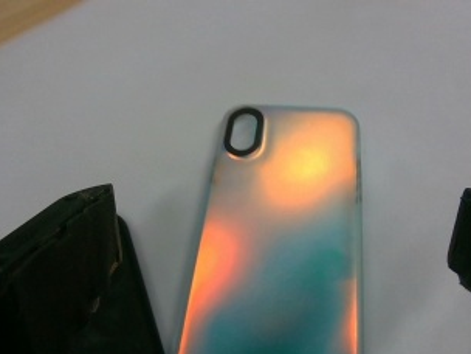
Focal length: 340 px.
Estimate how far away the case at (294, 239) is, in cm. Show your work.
Real span ~ 7.6 cm
Opposite edges: (201, 238), (360, 241)
Apparent span = sqrt((360 - 201)**2 + (241 - 238)**2) = 159 px
Depth = focal length * real span / apparent span = 340 * 7.6 / 159 = 16.3 cm
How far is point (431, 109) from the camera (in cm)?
19.7
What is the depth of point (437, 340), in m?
0.141
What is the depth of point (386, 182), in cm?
17.6
